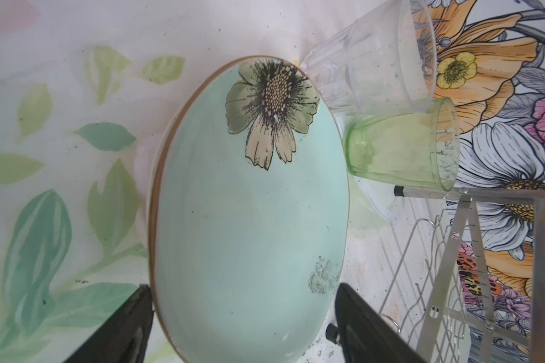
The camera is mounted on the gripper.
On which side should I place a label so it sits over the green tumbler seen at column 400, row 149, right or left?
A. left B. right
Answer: B. right
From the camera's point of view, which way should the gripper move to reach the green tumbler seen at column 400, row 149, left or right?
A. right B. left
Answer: A. right
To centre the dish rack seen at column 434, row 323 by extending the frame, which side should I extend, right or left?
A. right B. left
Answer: A. right
